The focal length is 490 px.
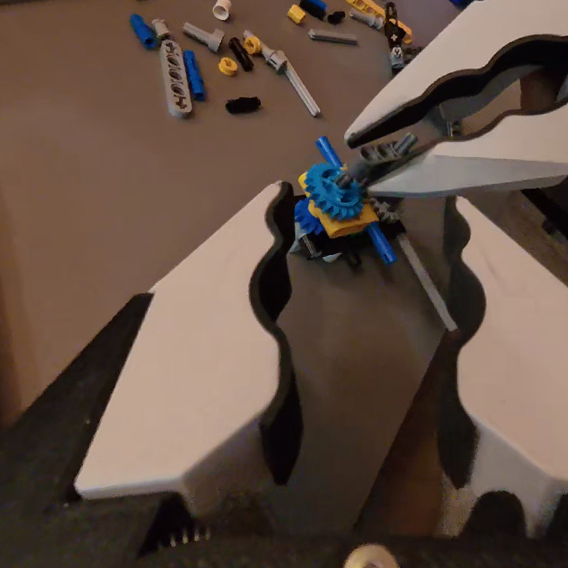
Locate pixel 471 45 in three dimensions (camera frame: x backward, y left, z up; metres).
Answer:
(-0.145, -0.062, 0.078)

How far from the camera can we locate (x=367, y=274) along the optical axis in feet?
0.668

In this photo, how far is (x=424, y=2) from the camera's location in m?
0.387

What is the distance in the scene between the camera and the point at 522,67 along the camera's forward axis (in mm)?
164

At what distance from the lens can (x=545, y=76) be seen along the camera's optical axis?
0.176 m

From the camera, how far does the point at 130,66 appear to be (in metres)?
0.195

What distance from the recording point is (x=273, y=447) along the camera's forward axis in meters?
0.076

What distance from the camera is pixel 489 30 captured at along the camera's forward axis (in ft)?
0.472

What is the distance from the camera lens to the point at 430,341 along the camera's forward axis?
0.202m

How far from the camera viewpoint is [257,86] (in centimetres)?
22.6
